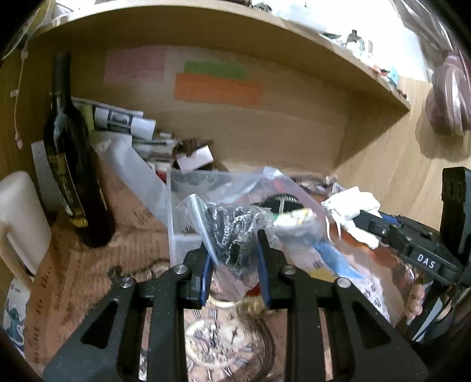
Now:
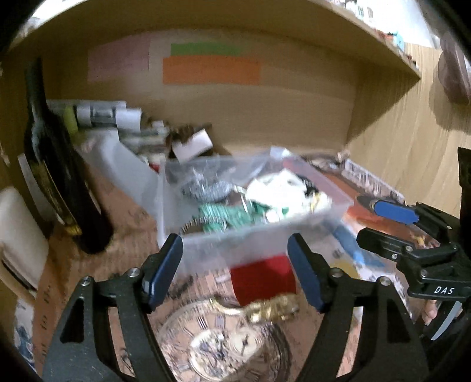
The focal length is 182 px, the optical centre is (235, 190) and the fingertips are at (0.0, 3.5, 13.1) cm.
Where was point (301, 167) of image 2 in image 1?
[290, 187]
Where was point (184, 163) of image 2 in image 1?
[186, 174]
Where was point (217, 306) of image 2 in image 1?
[211, 300]
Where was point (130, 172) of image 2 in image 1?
[138, 176]
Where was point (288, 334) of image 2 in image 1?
[272, 328]
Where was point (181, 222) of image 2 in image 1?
[183, 224]
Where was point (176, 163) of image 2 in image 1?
[179, 173]
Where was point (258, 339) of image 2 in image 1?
[246, 331]
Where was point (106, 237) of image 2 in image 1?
[110, 233]
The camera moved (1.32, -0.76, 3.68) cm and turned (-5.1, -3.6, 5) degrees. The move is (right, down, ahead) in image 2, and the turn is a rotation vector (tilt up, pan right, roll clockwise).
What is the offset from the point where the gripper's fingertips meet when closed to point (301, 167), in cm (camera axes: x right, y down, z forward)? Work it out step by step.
In image 1: (290, 187)
Lens distortion: small
Corrected for the turn = (290, 187) rotated by (5.1, 3.6, -5) degrees = (302, 165)
Shift in y = 165 - 167 = -2 px, too small to triangulate
Depth by eye: about 33.1 cm
Right of the camera: about 12.7 cm
Down from the camera: about -4.4 cm
From the fingertips = (right, down, depth) - fingertips = (12.7, -4.4, 33.1) - (0.0, 3.5, 13.1) = (12.7, -7.9, 20.0) cm
Would closing now pinch that exact spot? no
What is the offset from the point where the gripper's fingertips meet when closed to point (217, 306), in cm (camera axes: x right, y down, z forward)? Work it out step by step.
In image 1: (211, 300)
Lens distortion: noticeable, but triangulation still works here
Corrected for the turn = (211, 300) rotated by (5.1, 3.6, -5) degrees = (232, 280)
Shift in y = 280 - 306 = -26 px
Pixels from centre = 280 - 190 = 90 px
Depth = (focal length * move down - pixels from centre * move ahead) / shift = (182 * (-0.76) - 90 * 3.68) / (-26) = (-138.32 - 331.2) / (-26) = -469.52 / (-26) = 18.1 cm
Right of the camera: about -2.1 cm
Down from the camera: about 13.7 cm
From the fingertips = (right, down, depth) - fingertips = (-2.1, 13.7, 18.1) - (0.0, 3.5, 13.1) = (-2.1, 10.2, 5.0) cm
Would closing now pinch that exact spot? no
